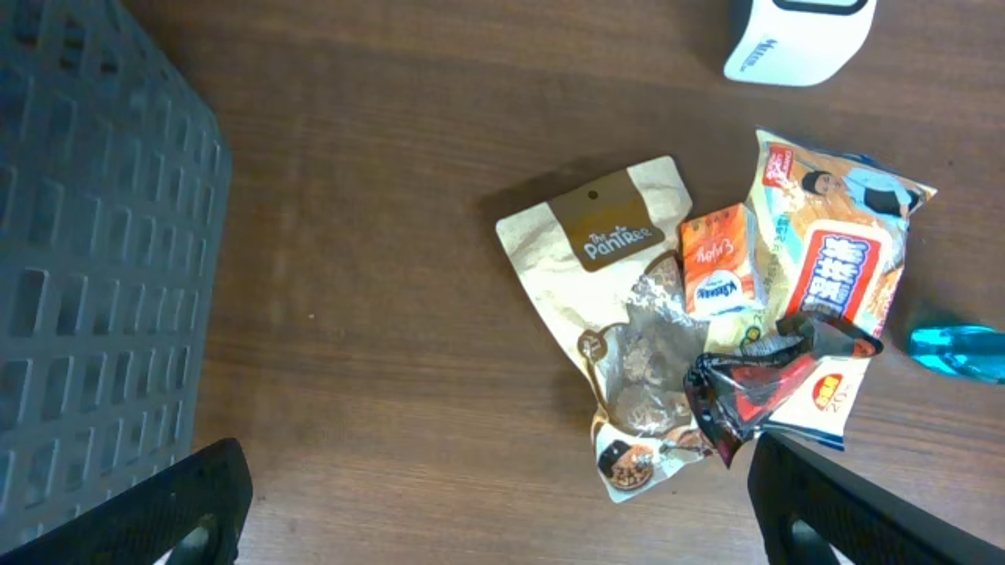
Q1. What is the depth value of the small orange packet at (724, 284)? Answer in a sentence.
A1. From the lens, the small orange packet at (724, 284) is about 35.1 cm away.

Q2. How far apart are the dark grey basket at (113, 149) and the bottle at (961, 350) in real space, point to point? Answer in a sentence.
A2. The dark grey basket at (113, 149) and the bottle at (961, 350) are 55.1 cm apart.

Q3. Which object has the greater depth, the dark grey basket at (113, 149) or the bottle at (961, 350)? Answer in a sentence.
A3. When the dark grey basket at (113, 149) and the bottle at (961, 350) are compared by camera distance, the farther is the bottle.

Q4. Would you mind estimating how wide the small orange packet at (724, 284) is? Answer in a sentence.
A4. Width-wise, the small orange packet at (724, 284) comes in at 4.6 cm.

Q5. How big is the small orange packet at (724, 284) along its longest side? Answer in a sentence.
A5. Tip to tip, the small orange packet at (724, 284) measures about 7.3 cm.

